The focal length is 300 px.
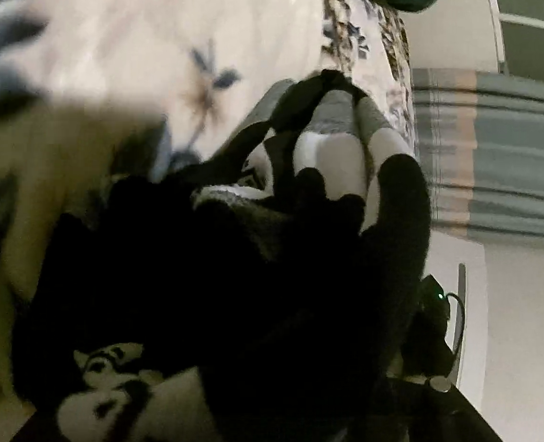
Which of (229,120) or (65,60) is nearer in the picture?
(65,60)

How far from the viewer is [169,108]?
11.5 cm

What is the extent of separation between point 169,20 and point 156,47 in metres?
0.017

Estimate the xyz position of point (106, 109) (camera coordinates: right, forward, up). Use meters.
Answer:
(-0.059, 0.088, 0.041)

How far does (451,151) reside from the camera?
45.15 inches

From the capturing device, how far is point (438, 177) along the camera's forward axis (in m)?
1.246

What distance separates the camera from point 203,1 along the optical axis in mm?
118

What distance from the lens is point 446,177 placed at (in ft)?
4.007

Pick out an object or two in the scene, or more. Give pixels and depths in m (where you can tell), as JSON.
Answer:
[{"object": "floral bedsheet", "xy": [109, 2], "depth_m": 0.076}, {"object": "striped curtain", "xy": [539, 156]}]

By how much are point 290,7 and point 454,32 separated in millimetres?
1206

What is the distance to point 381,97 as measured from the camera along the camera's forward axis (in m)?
0.465

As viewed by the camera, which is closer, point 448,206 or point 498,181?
point 498,181

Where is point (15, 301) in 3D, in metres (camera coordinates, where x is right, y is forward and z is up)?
(-0.079, 0.061, -0.024)

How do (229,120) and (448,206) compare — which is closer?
(229,120)

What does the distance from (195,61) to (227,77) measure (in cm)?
2.4

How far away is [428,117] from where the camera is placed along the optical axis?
1.103m

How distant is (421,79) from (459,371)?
114.8 cm

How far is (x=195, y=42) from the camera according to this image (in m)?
0.120
